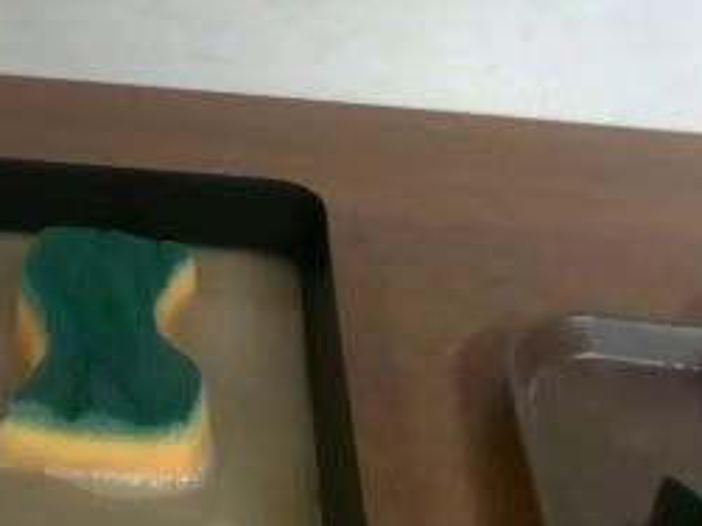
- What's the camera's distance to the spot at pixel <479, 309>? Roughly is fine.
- 44 cm
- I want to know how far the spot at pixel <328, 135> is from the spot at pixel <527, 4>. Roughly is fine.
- 16 cm
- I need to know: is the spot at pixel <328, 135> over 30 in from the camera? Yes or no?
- no
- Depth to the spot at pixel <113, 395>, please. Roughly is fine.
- 31 cm
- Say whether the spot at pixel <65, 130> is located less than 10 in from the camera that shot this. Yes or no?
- no
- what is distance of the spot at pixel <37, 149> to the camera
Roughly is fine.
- 51 cm
